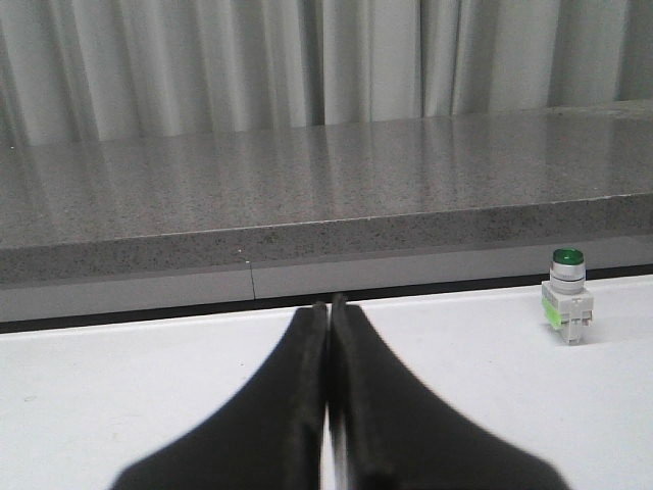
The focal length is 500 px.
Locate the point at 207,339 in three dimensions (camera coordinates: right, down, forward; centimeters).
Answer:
(-11.9, 11.6, 49.9)

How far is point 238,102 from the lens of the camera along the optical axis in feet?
3.522

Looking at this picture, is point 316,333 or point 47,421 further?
point 47,421

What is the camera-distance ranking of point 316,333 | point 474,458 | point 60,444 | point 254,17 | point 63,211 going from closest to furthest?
point 474,458 < point 316,333 < point 60,444 < point 63,211 < point 254,17

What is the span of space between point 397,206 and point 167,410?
0.295m

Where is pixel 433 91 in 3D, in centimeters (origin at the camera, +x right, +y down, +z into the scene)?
(22.8, -28.2, 108.2)

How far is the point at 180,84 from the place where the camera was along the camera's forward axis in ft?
3.468

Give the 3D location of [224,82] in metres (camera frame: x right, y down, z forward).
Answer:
(-0.219, -0.299, 1.073)

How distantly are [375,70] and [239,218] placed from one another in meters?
0.646

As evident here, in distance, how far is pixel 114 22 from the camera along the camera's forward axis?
40.67 inches

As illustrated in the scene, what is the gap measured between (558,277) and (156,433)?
1.148ft

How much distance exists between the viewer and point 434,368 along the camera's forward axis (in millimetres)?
429

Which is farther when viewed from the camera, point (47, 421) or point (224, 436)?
point (47, 421)

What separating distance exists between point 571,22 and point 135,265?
1.056m

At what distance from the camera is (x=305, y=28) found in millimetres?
1033

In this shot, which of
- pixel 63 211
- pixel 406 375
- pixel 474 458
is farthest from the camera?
pixel 63 211

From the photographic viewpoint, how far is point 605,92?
3.721 feet

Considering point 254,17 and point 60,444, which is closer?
point 60,444

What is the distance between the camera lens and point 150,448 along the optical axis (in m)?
0.369

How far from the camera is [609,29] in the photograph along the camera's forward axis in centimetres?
109.1

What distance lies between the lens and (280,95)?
1093mm

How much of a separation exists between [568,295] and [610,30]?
910 millimetres

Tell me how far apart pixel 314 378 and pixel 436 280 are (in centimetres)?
47.7
